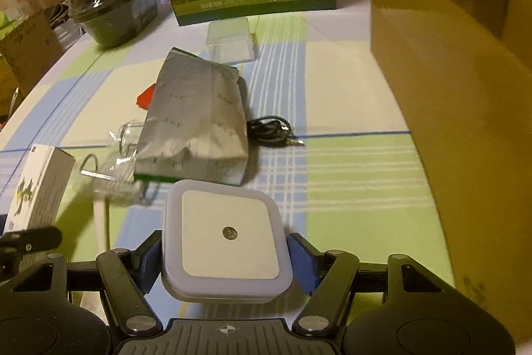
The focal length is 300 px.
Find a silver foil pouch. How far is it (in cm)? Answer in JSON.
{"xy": [193, 135], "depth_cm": 21.2}
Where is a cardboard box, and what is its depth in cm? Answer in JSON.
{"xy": [458, 31], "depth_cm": 10.9}
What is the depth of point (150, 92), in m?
0.32
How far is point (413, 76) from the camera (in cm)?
19.3
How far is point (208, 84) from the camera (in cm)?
24.8
